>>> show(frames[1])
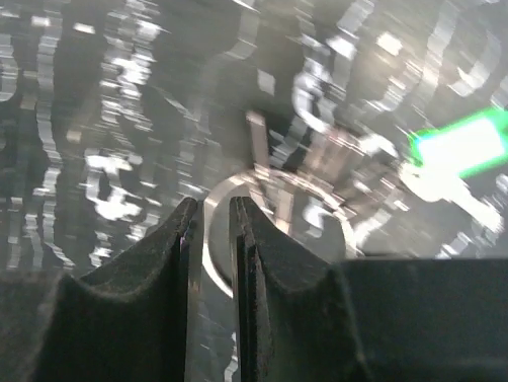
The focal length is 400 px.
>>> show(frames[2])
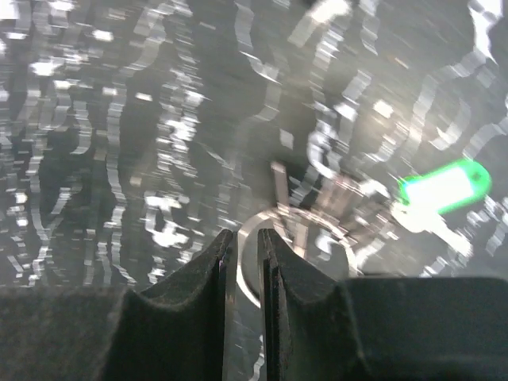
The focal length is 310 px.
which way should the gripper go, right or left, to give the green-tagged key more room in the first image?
left
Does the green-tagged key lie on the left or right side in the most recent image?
right
